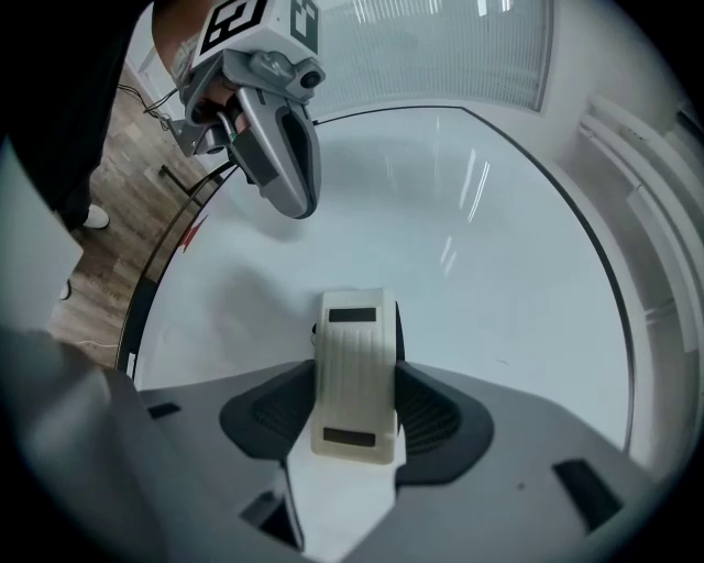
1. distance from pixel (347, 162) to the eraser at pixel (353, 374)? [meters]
Just about 0.357 meters.
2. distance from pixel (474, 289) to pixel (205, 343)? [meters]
Just about 0.323 meters.
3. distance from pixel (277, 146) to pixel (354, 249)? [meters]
Just about 0.121 meters.
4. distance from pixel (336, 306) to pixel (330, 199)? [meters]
Just about 0.198 meters.
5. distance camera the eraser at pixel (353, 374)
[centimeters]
Roughly 8.9 centimeters from the viewpoint.
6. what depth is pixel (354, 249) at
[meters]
0.183 meters from the camera.
